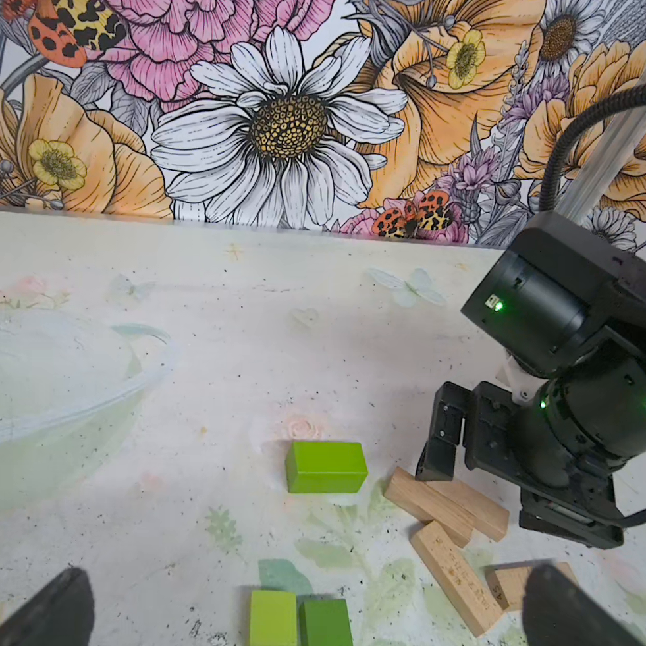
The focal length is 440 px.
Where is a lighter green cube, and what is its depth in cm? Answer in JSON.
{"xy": [324, 464], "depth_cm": 35.4}
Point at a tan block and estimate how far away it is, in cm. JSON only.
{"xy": [438, 552], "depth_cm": 34.5}
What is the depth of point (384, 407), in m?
0.457
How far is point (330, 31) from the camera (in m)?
0.527
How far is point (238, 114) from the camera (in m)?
0.557
